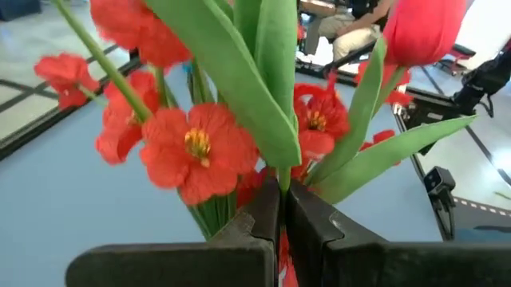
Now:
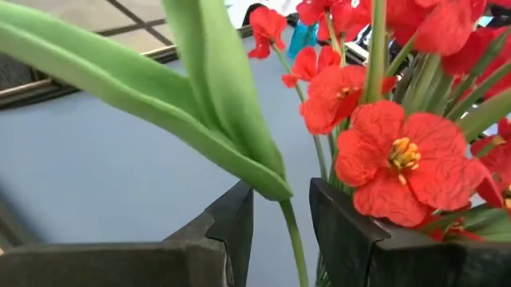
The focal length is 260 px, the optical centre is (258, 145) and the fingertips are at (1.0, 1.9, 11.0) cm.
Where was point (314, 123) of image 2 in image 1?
[112, 154]
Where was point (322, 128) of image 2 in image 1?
[121, 156]
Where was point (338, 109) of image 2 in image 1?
[129, 134]
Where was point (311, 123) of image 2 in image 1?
[109, 155]
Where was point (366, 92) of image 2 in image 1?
[138, 114]
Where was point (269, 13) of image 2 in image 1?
[61, 60]
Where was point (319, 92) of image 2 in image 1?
[113, 121]
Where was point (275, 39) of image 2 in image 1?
[78, 81]
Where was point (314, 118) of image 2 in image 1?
[110, 148]
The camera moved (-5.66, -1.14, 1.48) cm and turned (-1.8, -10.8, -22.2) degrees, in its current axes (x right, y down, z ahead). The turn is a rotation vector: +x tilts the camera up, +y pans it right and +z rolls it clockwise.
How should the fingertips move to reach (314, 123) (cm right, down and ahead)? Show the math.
Match in image 1: (112, 154)
Lens distortion: small
Corrected for the turn = (112, 154) rotated by (1.8, 10.8, 22.2) degrees = (178, 103)
Disparity in x = 178 − 314 = -136 px
Pixels from centre = 178 − 258 = -80 px
Depth = (focal length × move right − pixels from centre × move ahead) ÷ disparity = (260 × (-5.66) − (-80) × 1.48) ÷ (-136) = (-1471.6 − (-118.4)) ÷ (-136) = -1353.2 ÷ (-136) = 10.0 cm
Right of the camera = (x − centre x) × depth ÷ focal length = (314 − 258) × 10.0 ÷ 260 = 2.2 cm
Down from the camera = (y − centre y) × depth ÷ focal length = (123 − 145) × 10.0 ÷ 260 = -0.8 cm
From the fingertips = (right, down, depth) − fingertips = (2.2, -0.8, 10.0) − (1.0, 1.9, 11.0) = (1.2, -2.7, -1.0) cm
Between the fingers? no
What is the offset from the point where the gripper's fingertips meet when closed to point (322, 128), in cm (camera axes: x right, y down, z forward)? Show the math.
Match in image 1: (121, 156)
Lens distortion: small
Corrected for the turn = (121, 156) rotated by (1.8, 10.8, 22.2) degrees = (184, 108)
Disparity in x = 184 − 322 = -138 px
Pixels from centre = 184 − 258 = -74 px
Depth = (focal length × move right − pixels from centre × move ahead) ÷ disparity = (260 × (-5.66) − (-74) × 1.48) ÷ (-138) = (-1471.6 − (-109.52)) ÷ (-138) = -1362.08 ÷ (-138) = 9.9 cm
Right of the camera = (x − centre x) × depth ÷ focal length = (322 − 258) × 9.9 ÷ 260 = 2.4 cm
Down from the camera = (y − centre y) × depth ÷ focal length = (128 − 145) × 9.9 ÷ 260 = -0.6 cm
From the fingertips = (right, down, depth) − fingertips = (2.4, -0.6, 9.9) − (1.0, 1.9, 11.0) = (1.4, -2.5, -1.1) cm
Between the fingers? no
